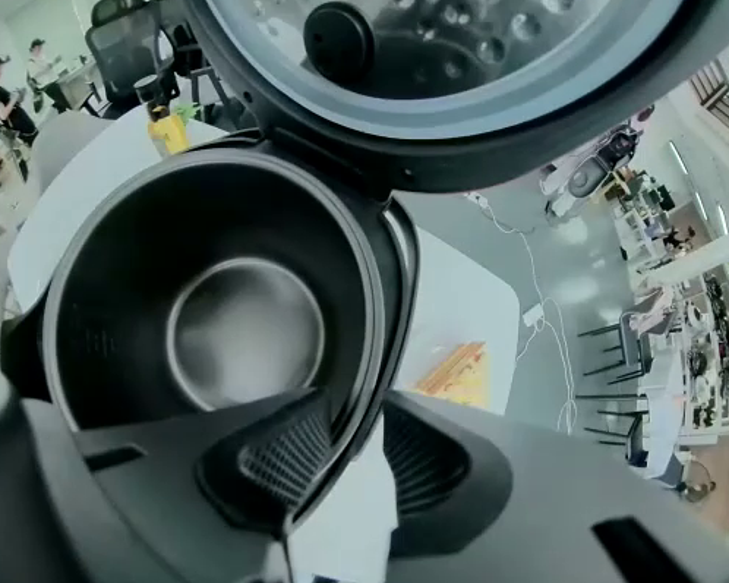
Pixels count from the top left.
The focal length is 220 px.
how much farther is the point at (480, 205) compared to the point at (182, 136)
1.3 m

how much farther is the point at (536, 320) compared to the point at (521, 390)
0.2 m

How much is the distance from the point at (552, 283) to the point at (480, 205)?
0.9 m

depth of the point at (567, 309)
1.5 m

How far is the point at (469, 199) from the point at (521, 390)?
1.4 m

